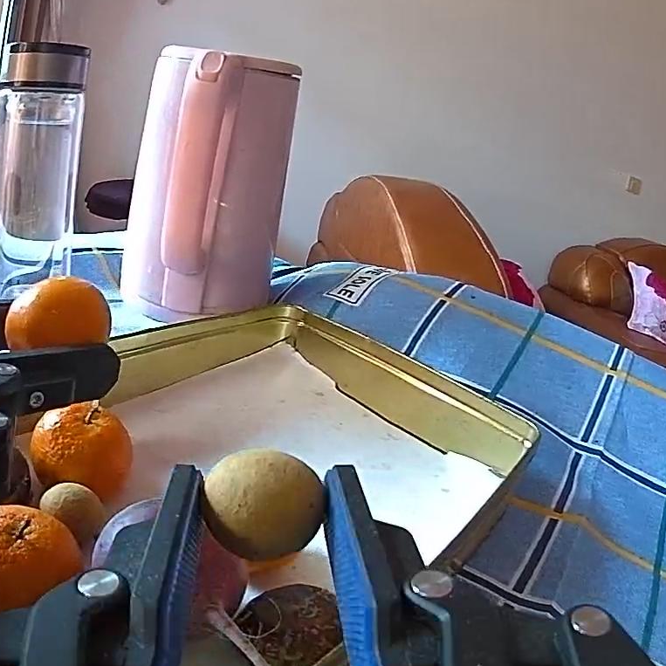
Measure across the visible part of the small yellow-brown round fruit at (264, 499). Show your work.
Actual size ≈ 2.4 cm
Edges: (264, 449), (264, 559)
Apparent size = 559 - 449 = 110 px
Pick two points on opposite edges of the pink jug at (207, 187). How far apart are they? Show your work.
Actual size ≈ 12.7 cm
Edges: (134, 177), (282, 198)
Apparent size = sqrt((282 - 134)^2 + (198 - 177)^2) = 149 px
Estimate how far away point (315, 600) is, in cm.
16.8
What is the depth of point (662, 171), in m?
2.183
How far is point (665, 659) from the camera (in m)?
0.167
